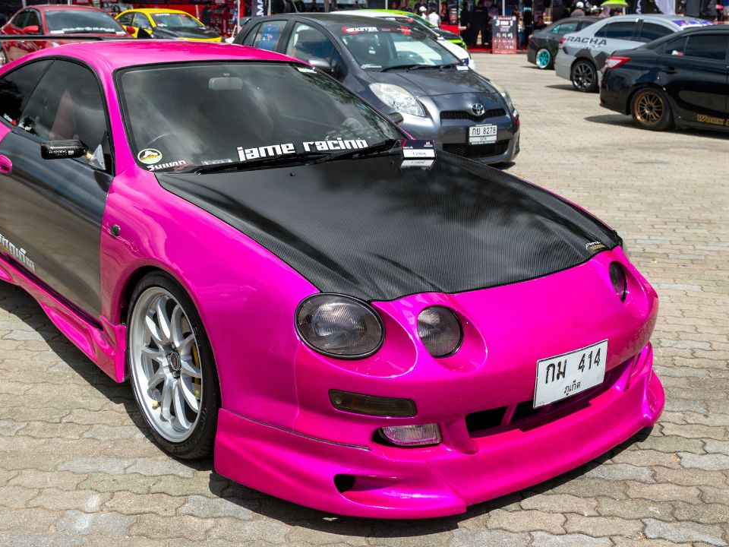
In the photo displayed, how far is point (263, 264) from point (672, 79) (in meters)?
10.9

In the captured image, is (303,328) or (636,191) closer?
(303,328)

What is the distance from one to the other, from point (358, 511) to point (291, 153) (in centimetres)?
176

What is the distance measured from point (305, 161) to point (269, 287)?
1.17 metres

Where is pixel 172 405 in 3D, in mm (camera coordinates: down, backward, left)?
(510, -3548, 742)

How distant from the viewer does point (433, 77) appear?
9.86 metres

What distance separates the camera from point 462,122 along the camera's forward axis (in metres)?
9.30

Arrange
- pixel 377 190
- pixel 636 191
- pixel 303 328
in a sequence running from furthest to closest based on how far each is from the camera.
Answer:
pixel 636 191, pixel 377 190, pixel 303 328

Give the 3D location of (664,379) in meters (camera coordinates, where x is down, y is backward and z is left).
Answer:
(0.50, -4.34, -1.40)

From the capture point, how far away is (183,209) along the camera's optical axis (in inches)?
134

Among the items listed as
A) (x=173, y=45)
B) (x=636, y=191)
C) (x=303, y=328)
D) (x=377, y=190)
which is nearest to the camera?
(x=303, y=328)

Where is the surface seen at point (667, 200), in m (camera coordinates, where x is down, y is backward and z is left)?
(-0.66, -8.42, -2.75)

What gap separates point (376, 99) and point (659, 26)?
9.35m

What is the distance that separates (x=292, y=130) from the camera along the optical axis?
166 inches

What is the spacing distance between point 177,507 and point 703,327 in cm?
319

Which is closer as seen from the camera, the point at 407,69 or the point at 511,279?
the point at 511,279

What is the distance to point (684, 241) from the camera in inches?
274

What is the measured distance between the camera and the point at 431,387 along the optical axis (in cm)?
283

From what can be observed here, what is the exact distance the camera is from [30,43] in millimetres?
17153

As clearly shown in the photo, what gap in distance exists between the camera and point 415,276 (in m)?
3.08

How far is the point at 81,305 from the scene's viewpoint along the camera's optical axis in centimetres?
408

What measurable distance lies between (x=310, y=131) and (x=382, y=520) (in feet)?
6.30
